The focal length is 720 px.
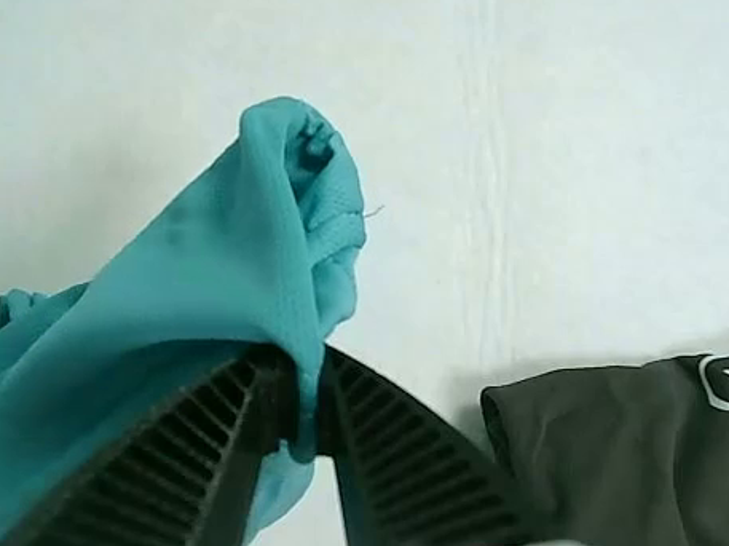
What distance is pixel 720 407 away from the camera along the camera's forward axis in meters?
0.27

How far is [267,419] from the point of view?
0.12 metres

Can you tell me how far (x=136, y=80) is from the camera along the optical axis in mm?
328

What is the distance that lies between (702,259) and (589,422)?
103 mm

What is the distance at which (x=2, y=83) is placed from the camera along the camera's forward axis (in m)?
0.32

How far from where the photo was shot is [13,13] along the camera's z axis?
0.34m

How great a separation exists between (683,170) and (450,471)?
10.75 inches

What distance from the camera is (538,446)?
25.4cm

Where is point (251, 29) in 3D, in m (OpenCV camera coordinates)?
(-0.054, -0.116, 0.341)

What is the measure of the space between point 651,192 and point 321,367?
0.24 meters

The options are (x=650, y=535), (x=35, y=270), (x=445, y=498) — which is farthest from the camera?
(x=35, y=270)

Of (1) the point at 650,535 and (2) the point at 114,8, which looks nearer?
(1) the point at 650,535

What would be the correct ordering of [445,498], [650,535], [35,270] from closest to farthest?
[445,498] → [650,535] → [35,270]

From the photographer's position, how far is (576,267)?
0.31 m

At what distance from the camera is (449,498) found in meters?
0.10

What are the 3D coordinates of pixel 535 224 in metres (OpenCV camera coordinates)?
(0.074, -0.021, 0.316)

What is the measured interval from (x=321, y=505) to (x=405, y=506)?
18.7cm

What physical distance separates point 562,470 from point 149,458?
0.18 meters

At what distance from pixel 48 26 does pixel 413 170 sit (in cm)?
18.6

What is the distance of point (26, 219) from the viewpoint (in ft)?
0.99

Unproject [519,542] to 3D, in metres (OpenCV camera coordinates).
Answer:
(0.018, 0.032, 0.087)

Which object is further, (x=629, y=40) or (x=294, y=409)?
(x=629, y=40)
